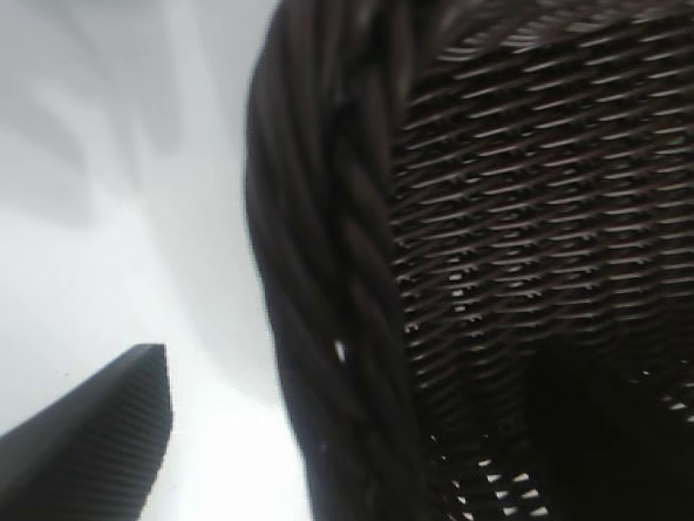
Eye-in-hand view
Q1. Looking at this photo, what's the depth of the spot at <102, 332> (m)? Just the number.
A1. 0.183

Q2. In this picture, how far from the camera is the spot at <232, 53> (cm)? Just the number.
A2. 17.2

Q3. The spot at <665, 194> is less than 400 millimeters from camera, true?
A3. yes

